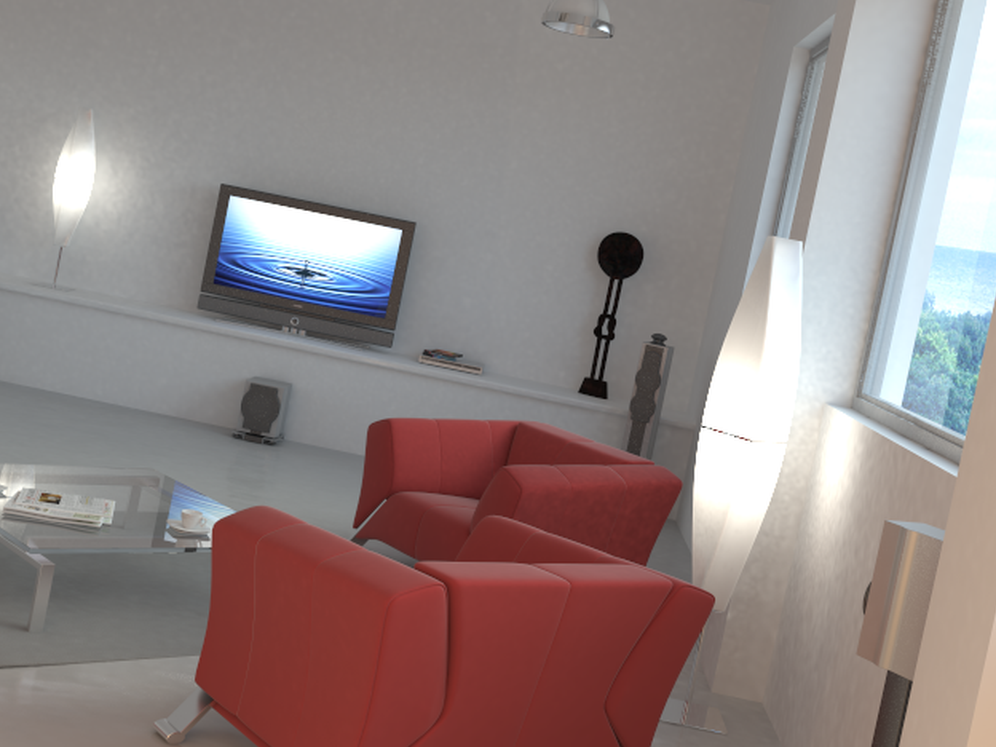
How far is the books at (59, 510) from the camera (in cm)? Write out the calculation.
Edges: (6, 501), (114, 513)
Actual size ≈ 39.5 cm
Size in pixels = √((114 − 6)² + (513 − 501)²) = 109 px
Focal length ≈ 1420 px
Depth = focal length × actual size / size in pixels = 1420 × 39.5 / 109 = 514.6 cm
